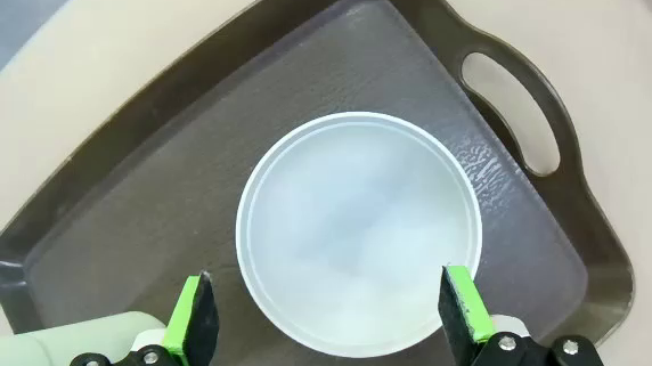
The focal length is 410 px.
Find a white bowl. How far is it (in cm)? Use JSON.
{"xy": [356, 208], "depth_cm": 23.2}
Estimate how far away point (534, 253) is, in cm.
23.2
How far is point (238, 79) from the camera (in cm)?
25.6
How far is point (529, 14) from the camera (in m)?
0.253
